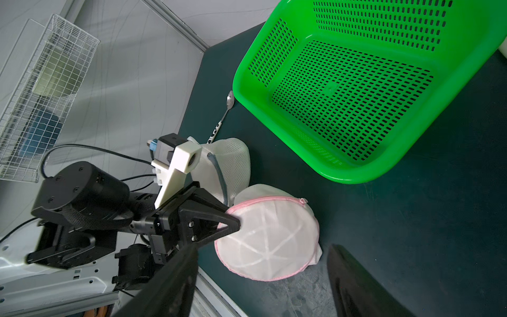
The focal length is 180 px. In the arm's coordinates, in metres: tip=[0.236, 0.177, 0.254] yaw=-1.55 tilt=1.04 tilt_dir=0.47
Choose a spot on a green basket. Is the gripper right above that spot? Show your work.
Green basket: at (351, 73)
Going straight down, the gripper lands at: (355, 247)
Offset right in the picture ≈ 0.054 m, after correcting for the viewing angle (in raw pixels, the point is left of the landing spot)
Offset up in the picture ≈ 0.292 m
Picture right, in the arm's axes = (cos(yaw), sin(yaw)) = (cos(-1.55), sin(-1.55)) = (0.021, -1.000)
Picture up, in the arm's axes = (-sin(yaw), cos(yaw)) = (1.000, 0.021)
Move = offset right × picture right + offset up × picture up = 0.054 × (0.021, -1.000) + 0.292 × (1.000, 0.021) = (0.293, -0.048) m
Goal = tip + move = (0.236, 0.177) + (0.293, -0.048) = (0.529, 0.129) m
Length of the move = √(0.293² + (-0.048)²) = 0.297 m
Lined up (within 0.02 m)? 0.297 ≥ 0.02, so no
